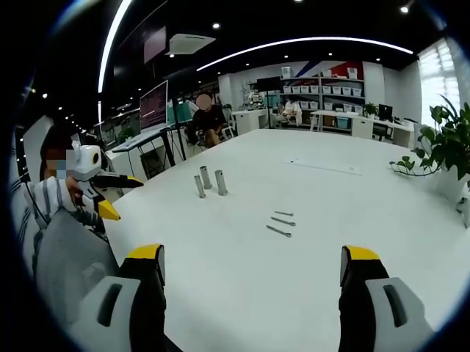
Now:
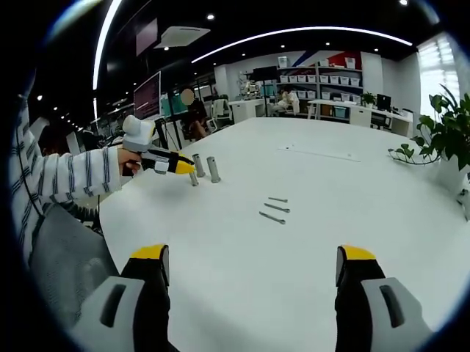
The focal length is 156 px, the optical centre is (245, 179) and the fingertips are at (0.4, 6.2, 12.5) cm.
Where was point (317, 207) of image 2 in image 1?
[321, 220]
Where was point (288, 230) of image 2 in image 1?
[293, 243]
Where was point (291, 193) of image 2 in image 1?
[297, 207]
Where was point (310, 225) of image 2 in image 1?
[314, 238]
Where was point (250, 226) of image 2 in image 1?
[256, 239]
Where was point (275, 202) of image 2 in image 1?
[281, 216]
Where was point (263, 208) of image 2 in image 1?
[269, 221]
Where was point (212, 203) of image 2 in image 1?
[219, 215]
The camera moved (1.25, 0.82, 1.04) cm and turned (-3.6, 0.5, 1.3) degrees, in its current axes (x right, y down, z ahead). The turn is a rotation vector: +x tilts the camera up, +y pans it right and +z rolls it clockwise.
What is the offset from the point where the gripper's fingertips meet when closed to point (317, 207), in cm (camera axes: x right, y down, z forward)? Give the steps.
Same point in image 1: (321, 220)
Lens distortion: too large to triangulate
Depth by eye ≈ 26.8 cm
Right of the camera ≈ 13.6 cm
Down from the camera ≈ 5.3 cm
From the fingertips = (right, down, depth) − fingertips = (13.6, 5.3, 26.8) − (0.4, 6.2, 12.5) = (13.2, -0.9, 14.3) cm
Would closing now pinch that exact spot? no
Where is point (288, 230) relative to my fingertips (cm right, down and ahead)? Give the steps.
Same point in image 1: (293, 243)
Lens distortion: small
Without the rotation = (293, 243) rotated by (3.6, -0.5, -1.3) degrees = (292, 231)
Shift in x = 292 − 288 = 4 px, too small to triangulate
Depth by eye ≈ 23.6 cm
Right of the camera ≈ 6.9 cm
Down from the camera ≈ 8.3 cm
From the fingertips = (right, down, depth) − fingertips = (6.9, 8.3, 23.6) − (0.4, 6.2, 12.5) = (6.5, 2.1, 11.1) cm
Would closing now pinch that exact spot? no
